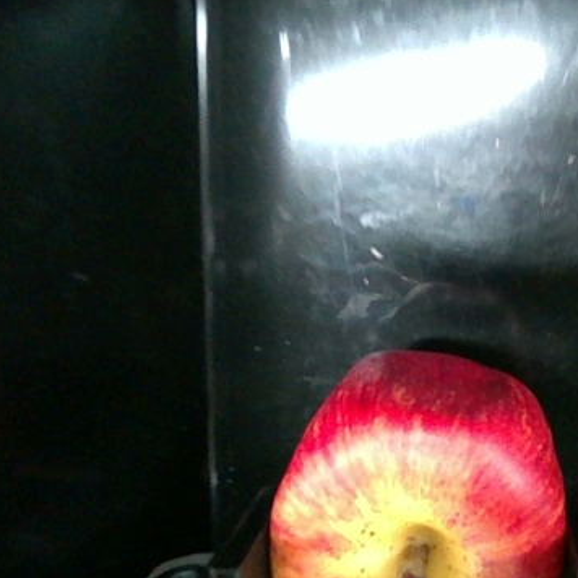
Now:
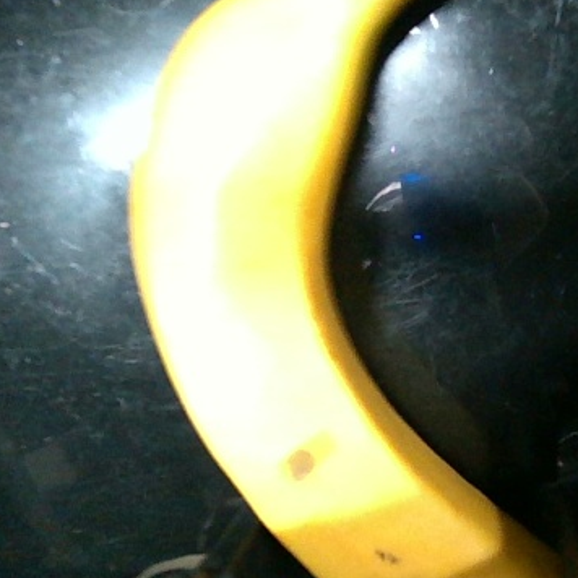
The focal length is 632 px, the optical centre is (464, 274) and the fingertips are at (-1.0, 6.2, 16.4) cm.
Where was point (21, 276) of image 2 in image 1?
[571, 201]
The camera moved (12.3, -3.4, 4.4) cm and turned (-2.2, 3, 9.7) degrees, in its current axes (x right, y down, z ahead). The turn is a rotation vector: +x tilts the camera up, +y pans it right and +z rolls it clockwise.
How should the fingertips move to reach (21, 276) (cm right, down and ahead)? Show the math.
In image 1: (571, 201)
Lens distortion: small
Corrected for the turn = (571, 201) rotated by (2.2, -3, -9.7) degrees = (522, 163)
Shift in x = 522 - 21 = 501 px
Pixels from centre = 522 - 464 = 58 px
Depth = (focal length · move right - pixels from centre · move ahead) / shift = (632 · 12.3 - 58 · 4.4) / 501 = (7773.6 - 255.2) / 501 = 7518.4 / 501 = 15.0 cm
Right of the camera = (x - centre x) · depth / focal length = (21 - 464) · 15.0 / 632 = -10.5 cm
Down from the camera = (y - centre y) · depth / focal length = (276 - 274) · 15.0 / 632 = 0.0 cm
From the fingertips = (right, down, depth) - fingertips = (-10.5, 0.0, 15.0) - (-1.0, 6.2, 16.4) = (-9.5, -6.2, -1.4) cm
Would closing now pinch that exact spot? no
